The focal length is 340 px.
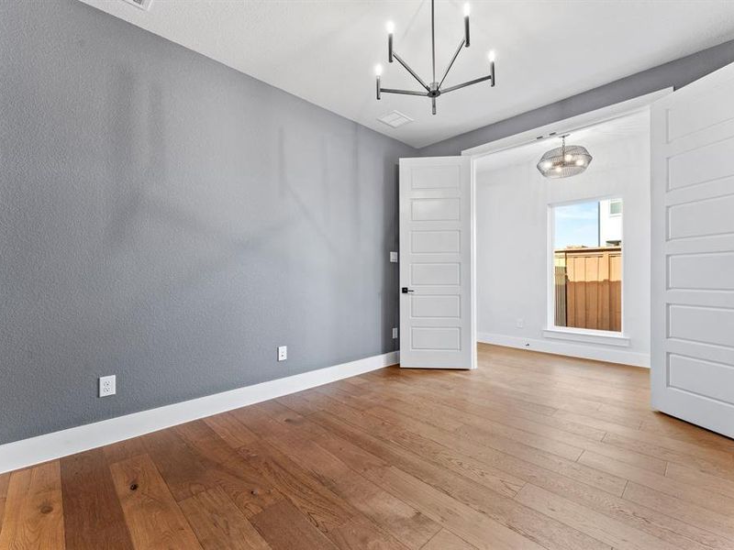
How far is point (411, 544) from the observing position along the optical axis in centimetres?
133

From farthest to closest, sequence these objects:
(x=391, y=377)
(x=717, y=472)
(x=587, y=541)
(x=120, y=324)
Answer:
(x=391, y=377)
(x=120, y=324)
(x=717, y=472)
(x=587, y=541)

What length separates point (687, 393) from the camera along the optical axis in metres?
2.35

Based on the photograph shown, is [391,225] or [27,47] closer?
[27,47]

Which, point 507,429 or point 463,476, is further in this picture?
point 507,429

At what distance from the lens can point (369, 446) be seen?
2.11m

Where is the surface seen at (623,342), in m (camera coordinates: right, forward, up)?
(3.18, 4.07, -0.83)

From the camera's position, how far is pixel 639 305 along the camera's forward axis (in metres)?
4.02

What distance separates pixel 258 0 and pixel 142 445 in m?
2.90

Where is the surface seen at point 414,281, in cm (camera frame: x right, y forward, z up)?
(57, 403, -8)

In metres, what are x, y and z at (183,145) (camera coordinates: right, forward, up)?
(-1.36, 2.57, 0.97)

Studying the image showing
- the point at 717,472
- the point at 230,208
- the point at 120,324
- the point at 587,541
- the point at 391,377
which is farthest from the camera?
the point at 391,377

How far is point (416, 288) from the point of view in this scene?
4021 millimetres

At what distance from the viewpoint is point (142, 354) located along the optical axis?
2.36 metres

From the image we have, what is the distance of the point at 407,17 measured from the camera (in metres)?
2.24

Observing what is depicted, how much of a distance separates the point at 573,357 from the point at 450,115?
11.4ft

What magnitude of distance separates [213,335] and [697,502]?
3.03 meters

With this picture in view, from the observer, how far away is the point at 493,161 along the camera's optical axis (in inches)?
197

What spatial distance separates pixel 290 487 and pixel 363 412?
99 cm

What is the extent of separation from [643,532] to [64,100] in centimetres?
372

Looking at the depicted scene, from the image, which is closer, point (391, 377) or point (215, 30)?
point (215, 30)

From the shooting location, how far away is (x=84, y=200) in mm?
2171

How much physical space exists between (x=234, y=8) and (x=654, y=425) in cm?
402
